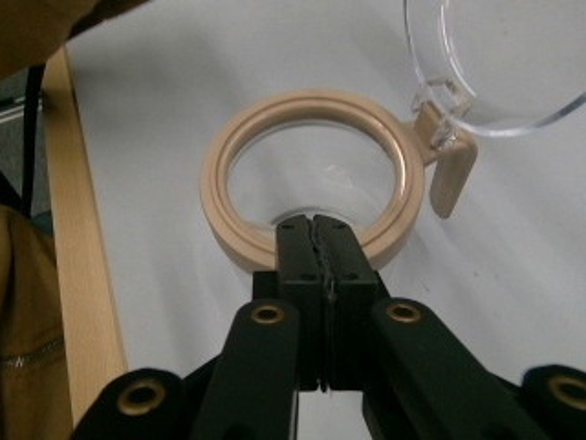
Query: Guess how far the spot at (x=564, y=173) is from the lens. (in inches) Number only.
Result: 9.5
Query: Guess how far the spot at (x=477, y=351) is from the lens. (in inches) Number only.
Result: 7.7
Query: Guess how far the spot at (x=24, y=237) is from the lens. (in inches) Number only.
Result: 10.6
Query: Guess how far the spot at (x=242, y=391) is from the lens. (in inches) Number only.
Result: 2.1
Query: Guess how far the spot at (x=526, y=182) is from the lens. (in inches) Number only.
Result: 9.4
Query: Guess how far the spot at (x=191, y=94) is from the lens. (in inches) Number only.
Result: 11.5
